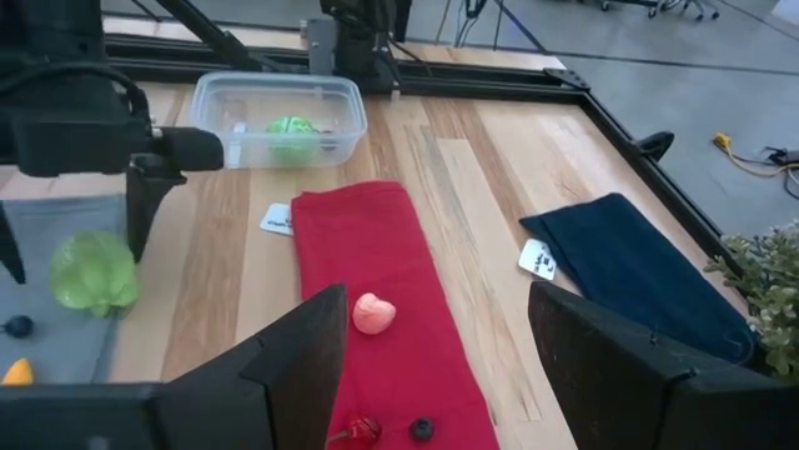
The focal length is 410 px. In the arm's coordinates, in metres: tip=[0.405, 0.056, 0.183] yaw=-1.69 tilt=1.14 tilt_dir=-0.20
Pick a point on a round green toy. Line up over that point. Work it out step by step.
Round green toy: pixel (93, 264)
Going straight down, the gripper lands: below the image
Error right in the image ≈ -0.204 m
Error up in the image ≈ 0.117 m
Image right, in the arm's axes = (cos(yaw), sin(yaw)) = (cos(-1.69), sin(-1.69)) = (-0.119, -0.993)
Image up, in the arm's axes = (-sin(yaw), cos(yaw)) = (0.993, -0.119)
Move = error right × image right + error up × image up = -0.204 × (-0.119, -0.993) + 0.117 × (0.993, -0.119) = (0.140, 0.189) m
New position = tip + move = (0.405, 0.056) + (0.140, 0.189) = (0.545, 0.245) m
Length of the move = √(0.140² + 0.189²) = 0.235 m
Lined up to begin with (within 0.02 m)? 0.235 ≥ 0.02, so no
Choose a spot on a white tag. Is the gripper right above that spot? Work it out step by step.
White tag: pixel (537, 261)
Going straight down, the gripper lands: below the image
Error right in the image ≈ 0.161 m
Error up in the image ≈ 0.193 m
Image right, in the arm's axes = (cos(yaw), sin(yaw)) = (cos(-1.69), sin(-1.69)) = (-0.119, -0.993)
Image up, in the arm's axes = (-sin(yaw), cos(yaw)) = (0.993, -0.119)
Move = error right × image right + error up × image up = 0.161 × (-0.119, -0.993) + 0.193 × (0.993, -0.119) = (0.172, -0.183) m
New position = tip + move = (0.405, 0.056) + (0.172, -0.183) = (0.577, -0.127) m
Length of the move = √(0.172² + (-0.183)²) = 0.251 m
Lined up (within 0.02 m)? 0.251 ≥ 0.02, so no
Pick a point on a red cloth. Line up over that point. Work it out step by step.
Red cloth: pixel (408, 381)
Going straight down, the gripper lands: below the image
Error right in the image ≈ 0.030 m
Error up in the image ≈ 0.060 m
Image right, in the arm's axes = (cos(yaw), sin(yaw)) = (cos(-1.69), sin(-1.69)) = (-0.119, -0.993)
Image up, in the arm's axes = (-sin(yaw), cos(yaw)) = (0.993, -0.119)
Move = error right × image right + error up × image up = 0.030 × (-0.119, -0.993) + 0.060 × (0.993, -0.119) = (0.056, -0.037) m
New position = tip + move = (0.405, 0.056) + (0.056, -0.037) = (0.461, 0.019) m
Length of the move = √(0.056² + (-0.037)²) = 0.067 m
Lined up to begin with (within 0.02 m)? 0.067 ≥ 0.02, so no
